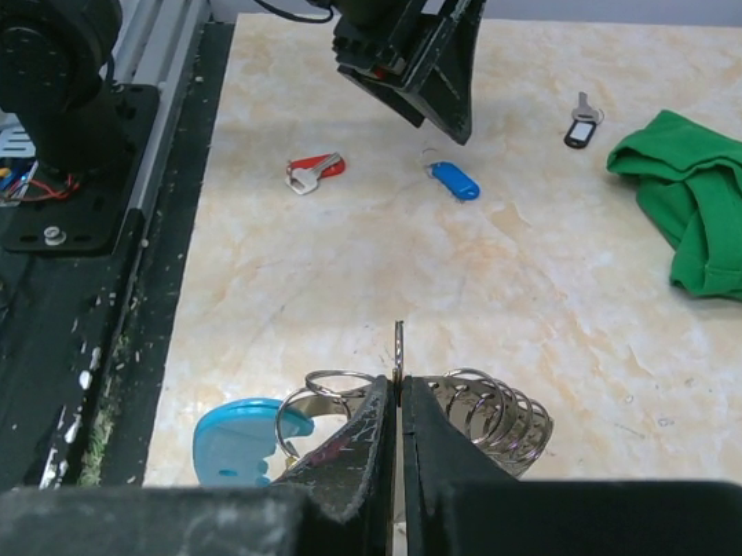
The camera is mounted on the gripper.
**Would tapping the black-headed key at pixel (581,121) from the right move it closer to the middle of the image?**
Yes

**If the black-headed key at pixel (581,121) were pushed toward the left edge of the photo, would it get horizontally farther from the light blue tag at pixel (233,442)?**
No

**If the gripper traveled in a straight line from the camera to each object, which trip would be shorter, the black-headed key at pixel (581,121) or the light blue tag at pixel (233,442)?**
The light blue tag

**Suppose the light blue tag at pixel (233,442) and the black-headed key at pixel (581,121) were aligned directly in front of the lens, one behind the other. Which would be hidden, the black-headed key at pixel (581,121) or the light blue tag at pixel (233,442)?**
The black-headed key

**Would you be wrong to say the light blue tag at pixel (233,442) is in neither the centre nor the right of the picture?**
No

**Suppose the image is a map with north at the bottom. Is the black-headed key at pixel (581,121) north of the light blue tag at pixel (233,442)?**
No

